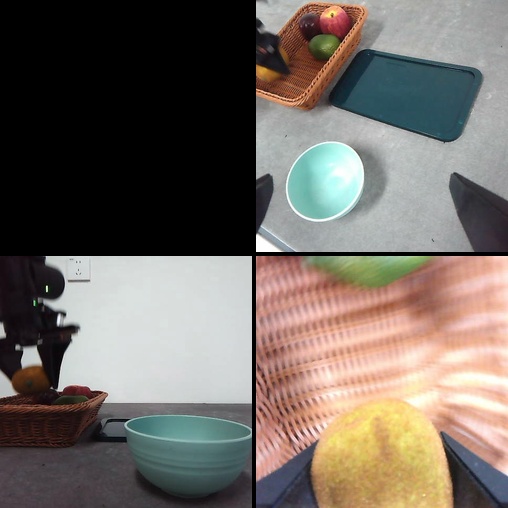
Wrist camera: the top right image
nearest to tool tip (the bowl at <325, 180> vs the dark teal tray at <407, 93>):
The bowl
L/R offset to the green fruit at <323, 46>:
Left by 79 mm
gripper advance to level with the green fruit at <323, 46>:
435 mm
